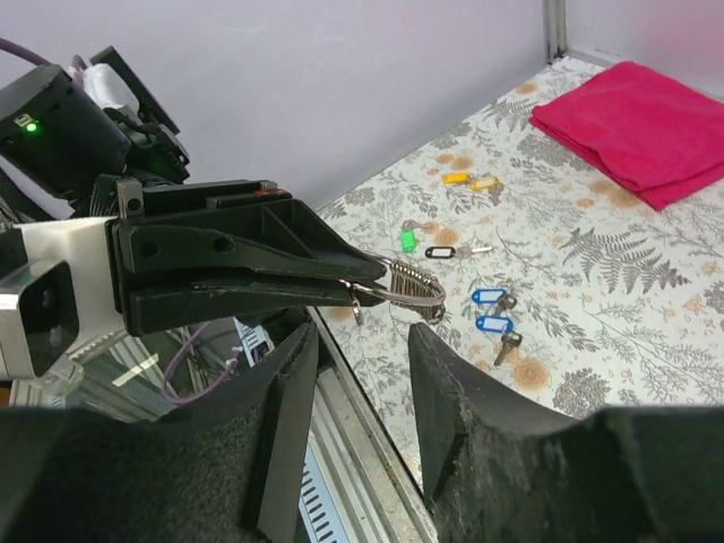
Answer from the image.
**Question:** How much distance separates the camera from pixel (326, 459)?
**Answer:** 54.5 centimeters.

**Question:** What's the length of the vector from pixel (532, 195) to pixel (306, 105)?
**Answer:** 42.9 centimeters.

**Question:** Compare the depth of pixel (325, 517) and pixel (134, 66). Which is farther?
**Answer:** Pixel (134, 66).

